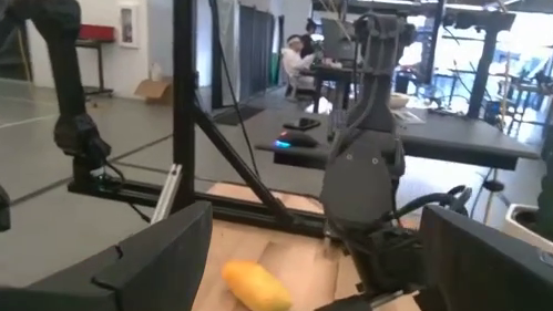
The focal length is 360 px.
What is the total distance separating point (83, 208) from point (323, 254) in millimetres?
2222

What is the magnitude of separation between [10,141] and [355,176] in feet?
13.602

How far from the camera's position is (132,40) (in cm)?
498.6

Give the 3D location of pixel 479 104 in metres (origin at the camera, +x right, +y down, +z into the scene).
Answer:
(0.767, -0.192, 1.318)

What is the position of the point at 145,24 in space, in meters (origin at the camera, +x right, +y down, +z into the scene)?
(-1.768, -1.776, 4.915)

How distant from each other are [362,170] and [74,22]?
64.0 cm

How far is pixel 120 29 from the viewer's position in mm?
4940

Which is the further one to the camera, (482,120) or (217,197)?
(482,120)

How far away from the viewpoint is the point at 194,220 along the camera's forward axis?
0.091 meters

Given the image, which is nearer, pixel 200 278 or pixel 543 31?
pixel 200 278

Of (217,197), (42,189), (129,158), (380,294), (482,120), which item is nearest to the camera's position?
(380,294)

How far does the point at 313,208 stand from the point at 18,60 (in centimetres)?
566.4

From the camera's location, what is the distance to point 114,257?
7.0 cm

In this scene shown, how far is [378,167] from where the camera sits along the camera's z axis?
325mm

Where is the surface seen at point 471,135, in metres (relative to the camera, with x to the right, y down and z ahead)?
(0.579, -0.059, 1.037)

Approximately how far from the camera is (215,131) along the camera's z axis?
2.279ft

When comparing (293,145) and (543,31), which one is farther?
(543,31)

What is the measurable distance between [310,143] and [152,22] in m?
4.622

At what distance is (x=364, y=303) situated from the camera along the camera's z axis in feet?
1.076

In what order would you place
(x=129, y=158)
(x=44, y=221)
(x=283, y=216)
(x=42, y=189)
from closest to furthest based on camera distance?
(x=283, y=216) < (x=44, y=221) < (x=42, y=189) < (x=129, y=158)

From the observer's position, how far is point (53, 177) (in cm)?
281.2

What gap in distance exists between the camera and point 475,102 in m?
1.319

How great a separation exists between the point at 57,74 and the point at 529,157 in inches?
44.60
